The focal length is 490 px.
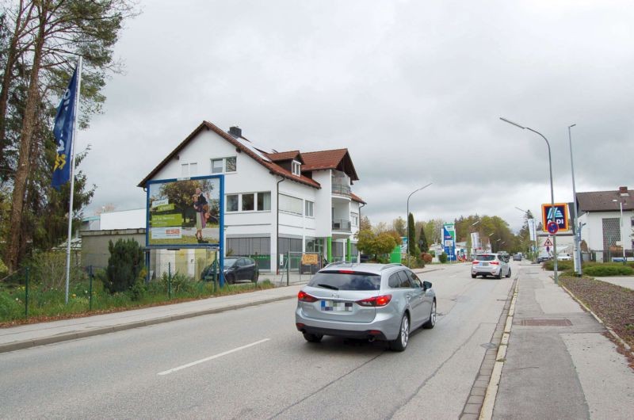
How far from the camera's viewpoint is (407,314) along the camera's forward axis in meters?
8.87

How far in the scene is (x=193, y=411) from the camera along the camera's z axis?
5160mm

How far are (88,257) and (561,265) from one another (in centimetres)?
3610

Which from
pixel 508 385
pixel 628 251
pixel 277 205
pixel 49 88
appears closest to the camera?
pixel 508 385

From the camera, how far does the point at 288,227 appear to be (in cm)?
3962

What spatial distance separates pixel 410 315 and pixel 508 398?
3.47 meters

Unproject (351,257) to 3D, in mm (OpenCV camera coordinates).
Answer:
(3674, 5025, 51750)

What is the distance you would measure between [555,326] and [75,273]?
14.6 metres

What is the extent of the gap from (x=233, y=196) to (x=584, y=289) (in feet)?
88.7

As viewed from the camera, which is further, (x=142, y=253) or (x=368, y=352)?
(x=142, y=253)

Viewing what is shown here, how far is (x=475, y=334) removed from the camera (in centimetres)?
1054

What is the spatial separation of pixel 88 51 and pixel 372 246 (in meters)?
29.5

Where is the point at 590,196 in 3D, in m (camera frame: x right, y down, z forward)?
(41.80, -2.00, 74.12)

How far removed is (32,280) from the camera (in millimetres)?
15039

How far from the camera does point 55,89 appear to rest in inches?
821

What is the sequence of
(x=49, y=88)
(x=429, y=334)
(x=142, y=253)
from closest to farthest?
(x=429, y=334) → (x=142, y=253) → (x=49, y=88)

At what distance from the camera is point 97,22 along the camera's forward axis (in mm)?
19516

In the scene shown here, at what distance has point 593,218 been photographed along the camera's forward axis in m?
71.0

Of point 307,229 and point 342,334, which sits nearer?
point 342,334

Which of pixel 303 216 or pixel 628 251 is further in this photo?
pixel 628 251

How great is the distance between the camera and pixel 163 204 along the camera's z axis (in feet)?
67.7

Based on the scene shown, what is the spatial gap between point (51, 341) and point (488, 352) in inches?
334

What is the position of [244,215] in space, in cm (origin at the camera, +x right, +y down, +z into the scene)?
(-581, 48, 3891)
